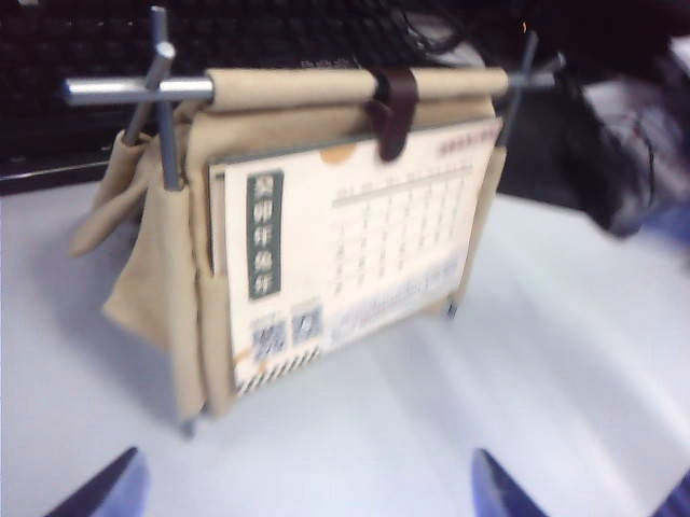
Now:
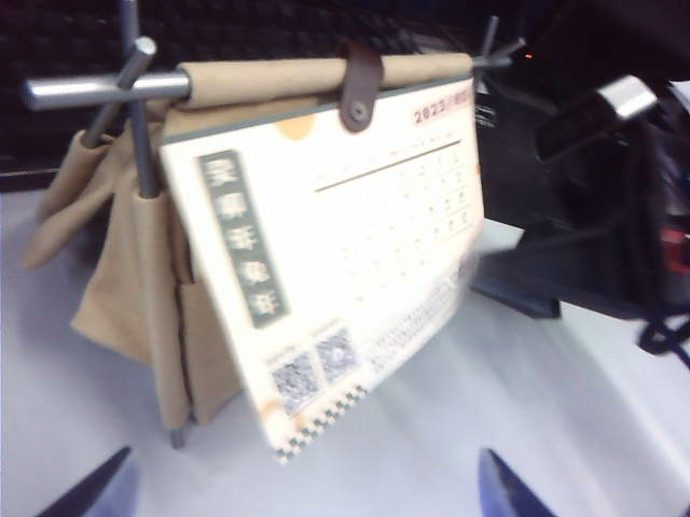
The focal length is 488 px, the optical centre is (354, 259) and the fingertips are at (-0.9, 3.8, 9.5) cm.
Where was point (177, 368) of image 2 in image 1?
[192, 349]
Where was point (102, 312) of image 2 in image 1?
[130, 298]
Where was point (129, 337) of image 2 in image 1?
[152, 320]
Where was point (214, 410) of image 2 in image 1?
[225, 394]
